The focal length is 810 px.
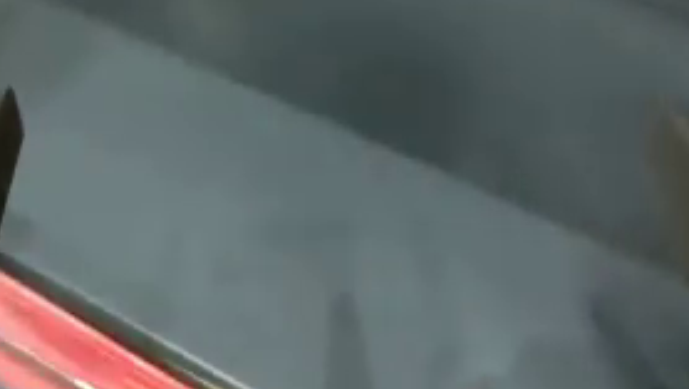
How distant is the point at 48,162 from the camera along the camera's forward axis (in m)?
0.401

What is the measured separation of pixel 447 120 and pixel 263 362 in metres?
0.154

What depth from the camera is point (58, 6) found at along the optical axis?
1.492 feet

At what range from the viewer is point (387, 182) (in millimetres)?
398

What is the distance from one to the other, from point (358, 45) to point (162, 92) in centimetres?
10.9

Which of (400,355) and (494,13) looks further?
(494,13)

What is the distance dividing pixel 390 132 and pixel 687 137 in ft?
0.989

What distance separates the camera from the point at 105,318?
0.363m

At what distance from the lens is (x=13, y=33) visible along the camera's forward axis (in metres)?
0.444

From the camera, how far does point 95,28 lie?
44.6cm

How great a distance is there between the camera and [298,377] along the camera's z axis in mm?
352

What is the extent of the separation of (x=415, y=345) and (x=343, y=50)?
0.167 m

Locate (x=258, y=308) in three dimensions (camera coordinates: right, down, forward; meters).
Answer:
(-0.039, 0.051, 0.366)

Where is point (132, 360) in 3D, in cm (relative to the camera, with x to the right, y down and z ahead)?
(-9.4, 7.3, 35.7)

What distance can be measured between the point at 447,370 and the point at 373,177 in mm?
99

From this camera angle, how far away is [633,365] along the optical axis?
0.355 metres

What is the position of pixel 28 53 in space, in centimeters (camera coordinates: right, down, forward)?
(-17.8, -7.9, 43.8)

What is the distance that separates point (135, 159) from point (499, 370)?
20.0cm

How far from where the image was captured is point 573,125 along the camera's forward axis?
1.364ft
